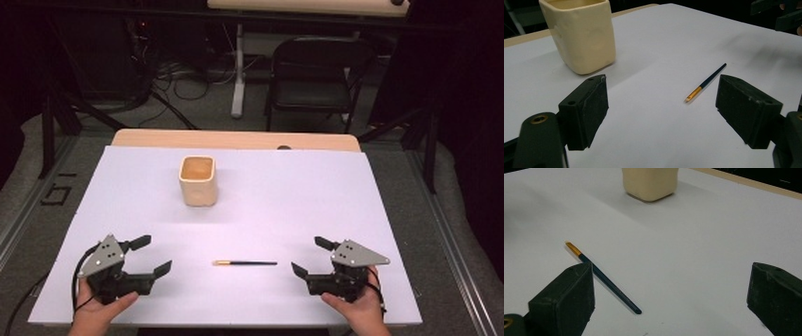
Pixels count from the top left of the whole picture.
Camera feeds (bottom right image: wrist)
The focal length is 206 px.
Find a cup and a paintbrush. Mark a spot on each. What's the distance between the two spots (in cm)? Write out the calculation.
Cup: at (649, 171), depth ≈ 32.2 cm
Paintbrush: at (603, 276), depth ≈ 22.2 cm
Difference across the image ≈ 16.5 cm
Depth difference = 32.2 − 22.2 = 10.0 cm
Distance = √(difference across the image² + depth difference²) = √(16.5² + 10.0²) = 19.3 cm
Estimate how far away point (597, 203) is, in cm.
36.8
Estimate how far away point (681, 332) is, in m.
0.178
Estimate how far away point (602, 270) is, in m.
0.237
